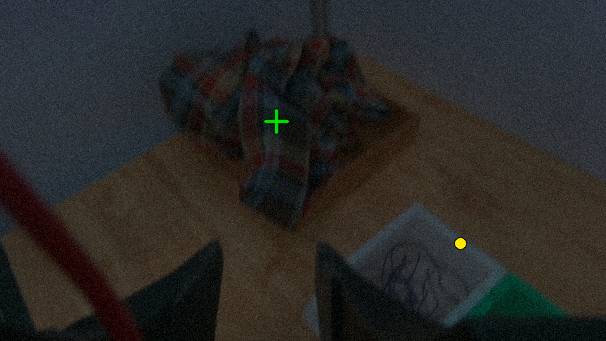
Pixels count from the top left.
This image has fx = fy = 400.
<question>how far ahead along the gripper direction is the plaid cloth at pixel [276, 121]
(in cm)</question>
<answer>31 cm</answer>
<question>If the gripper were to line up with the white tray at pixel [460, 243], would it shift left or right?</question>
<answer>Right</answer>
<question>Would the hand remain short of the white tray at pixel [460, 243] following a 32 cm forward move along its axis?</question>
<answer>No</answer>
